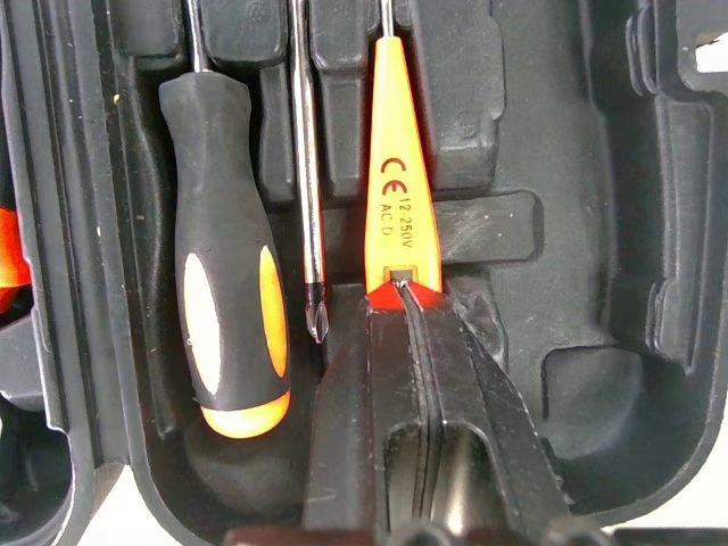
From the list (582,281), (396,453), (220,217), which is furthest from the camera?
(582,281)

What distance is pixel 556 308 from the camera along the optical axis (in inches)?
4.89

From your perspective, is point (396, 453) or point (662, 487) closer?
point (396, 453)

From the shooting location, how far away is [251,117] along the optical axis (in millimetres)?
104

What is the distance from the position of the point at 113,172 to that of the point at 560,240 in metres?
0.11

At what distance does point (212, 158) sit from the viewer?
0.10 meters

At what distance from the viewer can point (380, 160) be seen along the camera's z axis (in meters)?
0.10

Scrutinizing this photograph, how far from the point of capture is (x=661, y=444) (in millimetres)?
114

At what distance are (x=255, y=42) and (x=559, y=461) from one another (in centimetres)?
13.1

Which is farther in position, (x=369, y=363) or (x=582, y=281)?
(x=582, y=281)

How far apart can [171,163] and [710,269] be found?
0.13 m

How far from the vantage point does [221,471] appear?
11.2 cm

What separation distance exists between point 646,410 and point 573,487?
3.0 centimetres

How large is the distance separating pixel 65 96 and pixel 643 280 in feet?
0.46

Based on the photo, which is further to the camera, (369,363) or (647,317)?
(647,317)

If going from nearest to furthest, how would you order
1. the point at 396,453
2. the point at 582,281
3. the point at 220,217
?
the point at 396,453 → the point at 220,217 → the point at 582,281

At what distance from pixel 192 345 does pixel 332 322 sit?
3.5 cm

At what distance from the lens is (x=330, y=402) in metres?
0.06

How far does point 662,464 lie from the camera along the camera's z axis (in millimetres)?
111

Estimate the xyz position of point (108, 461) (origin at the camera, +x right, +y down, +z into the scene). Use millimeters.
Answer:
(-56, 42, 97)

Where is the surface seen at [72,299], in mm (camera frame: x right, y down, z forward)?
(-60, 6, 92)

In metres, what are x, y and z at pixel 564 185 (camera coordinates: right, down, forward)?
(0.056, -0.024, 0.122)

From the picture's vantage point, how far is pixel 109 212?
91mm
